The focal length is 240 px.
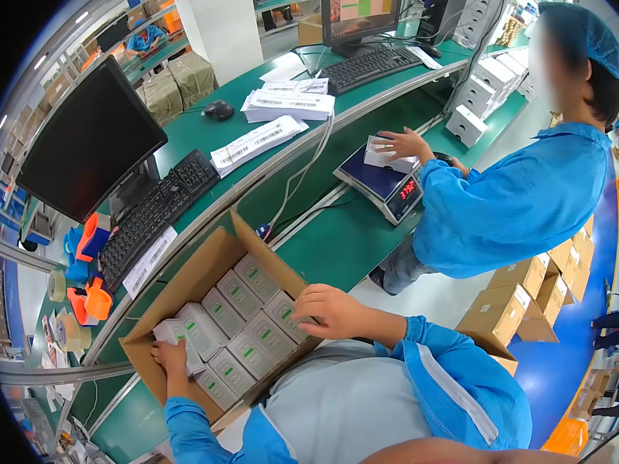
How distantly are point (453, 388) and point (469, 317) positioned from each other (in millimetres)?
1459

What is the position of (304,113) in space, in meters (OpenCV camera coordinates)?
(-0.018, -0.296, 0.544)

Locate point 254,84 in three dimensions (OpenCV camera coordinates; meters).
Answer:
(-0.175, -0.442, 0.604)

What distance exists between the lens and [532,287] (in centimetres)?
92.4

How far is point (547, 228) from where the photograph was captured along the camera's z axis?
0.255 meters

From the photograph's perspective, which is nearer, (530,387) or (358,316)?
(358,316)

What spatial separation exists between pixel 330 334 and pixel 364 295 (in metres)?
1.449

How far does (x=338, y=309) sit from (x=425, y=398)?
22.2cm

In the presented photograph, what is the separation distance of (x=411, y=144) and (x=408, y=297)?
104.9 cm

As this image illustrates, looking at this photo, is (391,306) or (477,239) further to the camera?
(391,306)

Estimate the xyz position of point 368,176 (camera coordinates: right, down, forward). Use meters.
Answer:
(0.212, -0.205, 0.840)

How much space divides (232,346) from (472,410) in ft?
2.102

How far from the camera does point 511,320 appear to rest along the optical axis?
920mm

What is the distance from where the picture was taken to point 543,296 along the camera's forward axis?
0.896 m

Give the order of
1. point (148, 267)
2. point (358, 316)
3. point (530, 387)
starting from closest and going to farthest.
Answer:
point (358, 316) < point (148, 267) < point (530, 387)

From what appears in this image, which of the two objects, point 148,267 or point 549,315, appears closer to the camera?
point 148,267

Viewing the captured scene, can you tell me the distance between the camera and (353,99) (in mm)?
579

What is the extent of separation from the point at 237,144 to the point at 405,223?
66.2 centimetres

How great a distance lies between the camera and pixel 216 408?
18.94 inches

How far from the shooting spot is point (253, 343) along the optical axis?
0.620m

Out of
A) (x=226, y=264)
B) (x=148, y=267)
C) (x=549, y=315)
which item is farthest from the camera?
(x=549, y=315)

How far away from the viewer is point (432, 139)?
0.967 metres

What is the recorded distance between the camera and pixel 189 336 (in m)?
0.615
